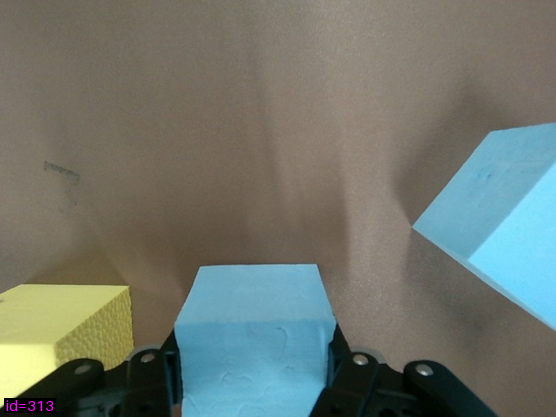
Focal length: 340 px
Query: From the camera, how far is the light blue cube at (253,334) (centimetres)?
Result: The range from the camera to the light blue cube at (253,334) is 12 cm.
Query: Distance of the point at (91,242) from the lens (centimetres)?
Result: The distance from the camera to the point at (91,242) comes out to 18 cm.
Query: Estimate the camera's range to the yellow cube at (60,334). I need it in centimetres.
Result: Relative to the camera, the yellow cube at (60,334) sits at a depth of 13 cm.
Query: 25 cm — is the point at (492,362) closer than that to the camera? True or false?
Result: true
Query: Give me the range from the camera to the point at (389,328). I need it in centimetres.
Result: The camera is separated from the point at (389,328) by 18 cm.
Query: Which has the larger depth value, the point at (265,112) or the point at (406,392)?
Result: Comparing the point at (265,112) with the point at (406,392), the object at greater depth is the point at (265,112).
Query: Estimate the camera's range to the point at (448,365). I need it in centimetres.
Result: The camera sees the point at (448,365) at a depth of 18 cm.
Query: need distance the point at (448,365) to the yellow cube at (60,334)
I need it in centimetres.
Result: The vector from the point at (448,365) to the yellow cube at (60,334) has a length of 19 cm.
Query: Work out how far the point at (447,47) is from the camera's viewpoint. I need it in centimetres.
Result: In this image, the depth of the point at (447,47) is roughly 16 cm.
